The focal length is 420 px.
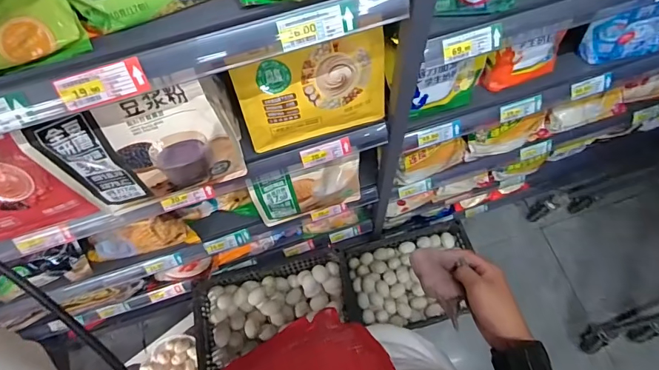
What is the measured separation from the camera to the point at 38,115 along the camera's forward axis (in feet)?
1.592

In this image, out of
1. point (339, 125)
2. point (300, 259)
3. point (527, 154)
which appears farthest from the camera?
point (300, 259)

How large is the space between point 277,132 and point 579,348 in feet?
4.360

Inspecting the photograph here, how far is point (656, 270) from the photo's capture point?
148.0 cm

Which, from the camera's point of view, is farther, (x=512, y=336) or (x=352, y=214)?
(x=352, y=214)

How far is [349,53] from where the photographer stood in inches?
26.03

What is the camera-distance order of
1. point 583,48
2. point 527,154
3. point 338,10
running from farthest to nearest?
point 527,154, point 583,48, point 338,10

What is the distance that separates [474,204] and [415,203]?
0.395 meters

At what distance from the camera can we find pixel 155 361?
1.444 metres

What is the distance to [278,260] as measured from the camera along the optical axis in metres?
1.298

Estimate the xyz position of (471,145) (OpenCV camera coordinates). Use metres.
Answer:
(0.369, -0.103, 1.104)

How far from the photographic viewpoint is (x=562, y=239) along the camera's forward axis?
1.573 metres

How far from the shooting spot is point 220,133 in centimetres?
63.2

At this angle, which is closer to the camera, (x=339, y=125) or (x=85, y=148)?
(x=85, y=148)

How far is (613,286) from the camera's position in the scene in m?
1.511

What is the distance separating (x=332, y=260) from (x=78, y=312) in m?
0.711

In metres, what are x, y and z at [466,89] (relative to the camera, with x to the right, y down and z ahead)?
(0.271, -0.190, 0.843)

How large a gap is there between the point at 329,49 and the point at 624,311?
1480 millimetres

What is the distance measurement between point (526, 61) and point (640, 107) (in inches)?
24.45

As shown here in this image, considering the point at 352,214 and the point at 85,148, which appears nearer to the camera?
the point at 85,148

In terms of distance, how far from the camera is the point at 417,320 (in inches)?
54.24

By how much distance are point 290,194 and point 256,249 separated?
1.344 ft

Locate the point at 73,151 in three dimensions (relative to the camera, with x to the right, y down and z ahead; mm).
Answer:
(-350, -46, 580)
